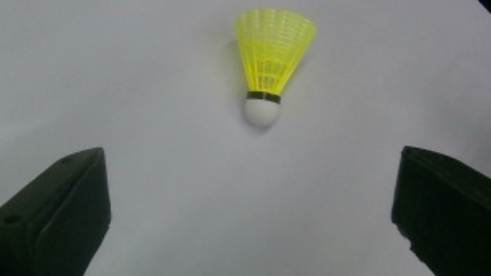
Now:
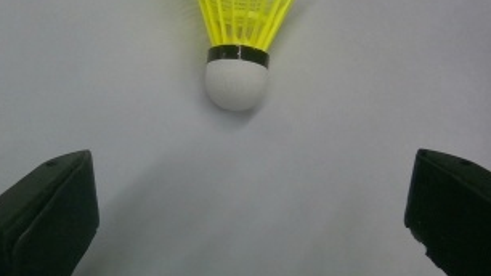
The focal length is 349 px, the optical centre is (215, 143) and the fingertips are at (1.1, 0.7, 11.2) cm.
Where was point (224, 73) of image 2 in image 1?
[255, 107]
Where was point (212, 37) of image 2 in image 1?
[250, 86]
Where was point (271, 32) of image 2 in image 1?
[283, 85]
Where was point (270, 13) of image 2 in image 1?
[283, 75]
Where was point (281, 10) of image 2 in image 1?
[289, 73]
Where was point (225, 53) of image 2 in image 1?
[256, 96]
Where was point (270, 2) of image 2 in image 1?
[283, 69]
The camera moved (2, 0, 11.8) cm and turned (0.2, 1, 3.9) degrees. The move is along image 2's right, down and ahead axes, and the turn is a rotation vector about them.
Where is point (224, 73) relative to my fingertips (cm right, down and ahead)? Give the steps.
Same point in image 1: (255, 107)
Lens distortion: small
Without the rotation = (255, 107) rotated by (-0.2, -1, -3.9) degrees = (246, 106)
Shift in y = 106 − 73 = 33 px
Pixels from centre = 106 − 143 = -37 px
Depth = (focal length × move down − pixels from centre × move ahead) / shift = (349 × 0 − (-37) × 11.8) / 33 = (0 − (-436.6)) / 33 = 436.6 / 33 = 13.2 cm
Right of the camera = (x − centre x) × depth / focal length = (224 − 215) × 13.2 / 349 = 0.3 cm
Down from the camera = (y − centre y) × depth / focal length = (73 − 143) × 13.2 / 349 = -2.6 cm
From the fingertips = (right, down, depth) − fingertips = (0.3, -2.6, 13.2) − (1.1, 0.7, 11.2) = (-0.8, -3.3, 2.0) cm
Between the fingers? no
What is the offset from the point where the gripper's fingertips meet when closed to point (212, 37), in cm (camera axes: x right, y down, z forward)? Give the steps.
Same point in image 1: (250, 86)
Lens distortion: small
Without the rotation = (250, 86) rotated by (-0.2, -1, -3.9) degrees = (240, 85)
Shift in y = 85 − 37 = 48 px
Pixels from centre = 85 − 143 = -58 px
Depth = (focal length × move down − pixels from centre × move ahead) / shift = (349 × 0 − (-58) × 11.8) / 48 = (0 − (-684.4)) / 48 = 684.4 / 48 = 14.3 cm
Right of the camera = (x − centre x) × depth / focal length = (212 − 215) × 14.3 / 349 = -0.1 cm
Down from the camera = (y − centre y) × depth / focal length = (37 − 143) × 14.3 / 349 = -4.3 cm
From the fingertips = (right, down, depth) − fingertips = (-0.1, -4.3, 14.3) − (1.1, 0.7, 11.2) = (-1.2, -5.0, 3.1) cm
Between the fingers? no
